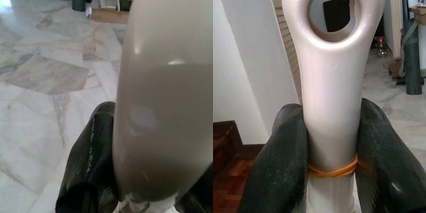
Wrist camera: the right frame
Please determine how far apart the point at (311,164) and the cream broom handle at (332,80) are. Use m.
0.036
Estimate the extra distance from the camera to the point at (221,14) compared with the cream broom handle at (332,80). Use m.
0.819
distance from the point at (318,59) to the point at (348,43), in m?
0.010
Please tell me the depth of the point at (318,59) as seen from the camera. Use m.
0.062
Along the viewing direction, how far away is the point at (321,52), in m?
0.061
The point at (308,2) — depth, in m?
0.060
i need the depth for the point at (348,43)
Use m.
0.060
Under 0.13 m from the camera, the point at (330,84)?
yes
